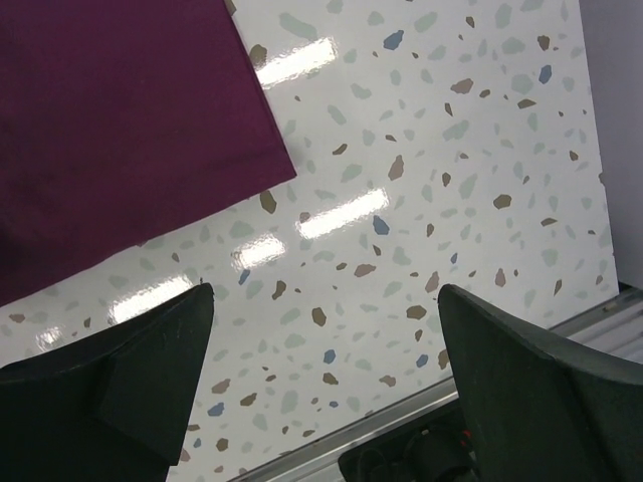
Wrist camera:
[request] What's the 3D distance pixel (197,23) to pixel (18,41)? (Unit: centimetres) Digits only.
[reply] 12.0
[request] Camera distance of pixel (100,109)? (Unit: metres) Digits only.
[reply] 0.289
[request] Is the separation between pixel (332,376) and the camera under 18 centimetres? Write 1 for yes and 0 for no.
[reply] 0
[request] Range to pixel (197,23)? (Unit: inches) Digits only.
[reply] 11.3
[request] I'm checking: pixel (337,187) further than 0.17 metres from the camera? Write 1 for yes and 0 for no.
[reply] 1
